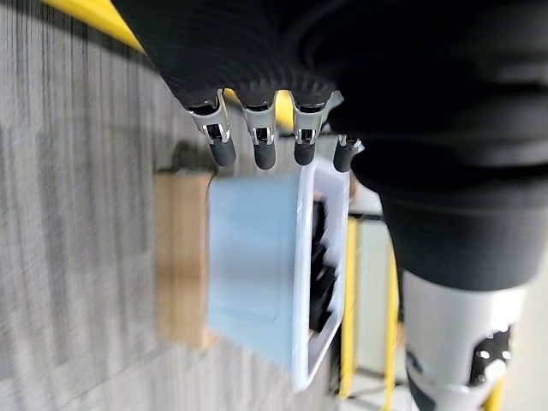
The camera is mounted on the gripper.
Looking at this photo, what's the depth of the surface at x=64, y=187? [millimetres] The camera is 474 mm from the surface at x=64, y=187.
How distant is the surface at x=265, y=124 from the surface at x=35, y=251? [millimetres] Looks like 514 mm.
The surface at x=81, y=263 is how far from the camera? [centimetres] Roughly 51.1 cm from the viewpoint.
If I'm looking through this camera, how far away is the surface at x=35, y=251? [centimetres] About 44.8 cm from the camera.
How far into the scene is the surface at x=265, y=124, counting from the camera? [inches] Approximately 5.6 in.
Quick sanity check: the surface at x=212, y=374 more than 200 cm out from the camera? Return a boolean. false
